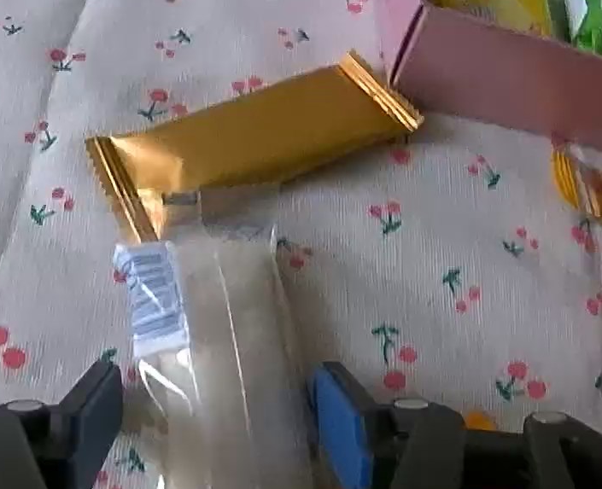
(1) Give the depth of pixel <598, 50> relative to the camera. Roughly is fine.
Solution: 22 centimetres
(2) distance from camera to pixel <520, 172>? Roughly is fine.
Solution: 22 centimetres
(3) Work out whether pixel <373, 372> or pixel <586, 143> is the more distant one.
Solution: pixel <586, 143>
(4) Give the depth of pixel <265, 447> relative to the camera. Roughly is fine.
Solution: 14 centimetres
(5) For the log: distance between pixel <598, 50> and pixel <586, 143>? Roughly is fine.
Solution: 4 centimetres
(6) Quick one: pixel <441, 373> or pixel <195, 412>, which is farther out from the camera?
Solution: pixel <441, 373>
